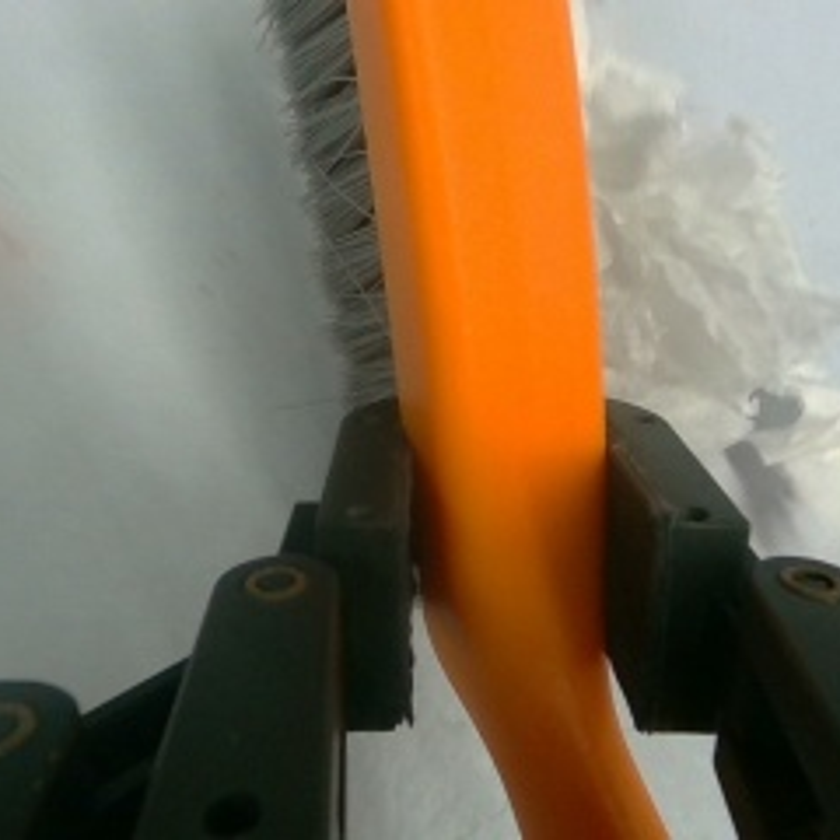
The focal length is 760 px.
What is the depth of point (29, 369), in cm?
15.7
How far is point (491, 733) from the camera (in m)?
0.093
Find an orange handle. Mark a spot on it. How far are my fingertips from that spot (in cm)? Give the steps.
Where the fingertips would meet: at (489, 463), depth ≈ 11.2 cm
Orange handle: at (470, 96), depth ≈ 8.0 cm
Forward = object depth - fingertip depth = 8.0 - 11.2 = -3.2 cm
Right of the fingertips ≈ -0.4 cm
Down from the fingertips ≈ -4.0 cm
Distance = √(forward² + right² + down²) = √((-3.2)² + (-0.4)² + (-4.0)²) = 5.1 cm
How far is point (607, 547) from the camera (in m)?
0.089
